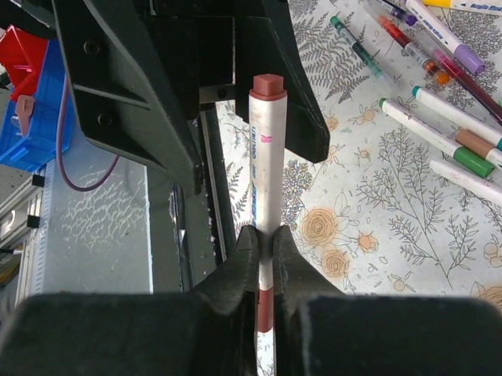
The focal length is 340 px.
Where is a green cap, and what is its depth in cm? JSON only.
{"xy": [465, 157], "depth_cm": 28.1}
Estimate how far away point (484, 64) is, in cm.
29.4
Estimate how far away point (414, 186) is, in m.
0.309
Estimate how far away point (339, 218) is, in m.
0.344
